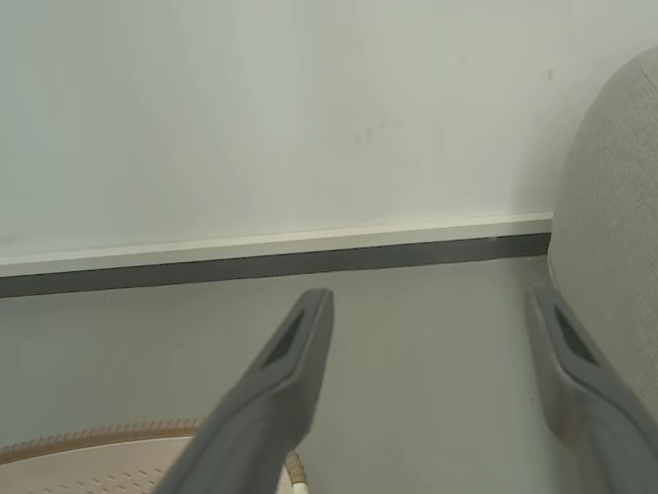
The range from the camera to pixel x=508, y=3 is 42.4 centimeters.
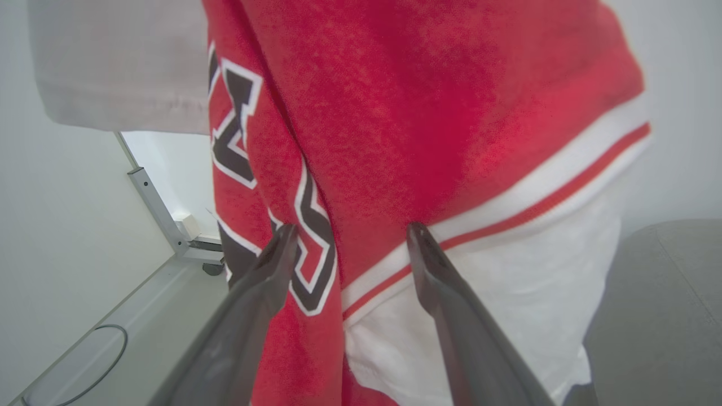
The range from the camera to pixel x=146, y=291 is 82.3 centimeters.
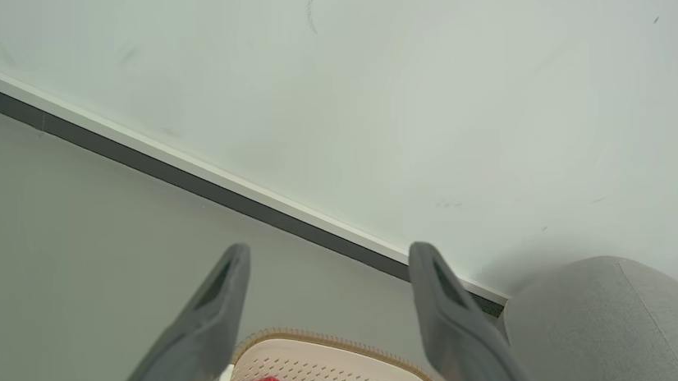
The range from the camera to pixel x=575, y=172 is 68.2 centimeters.
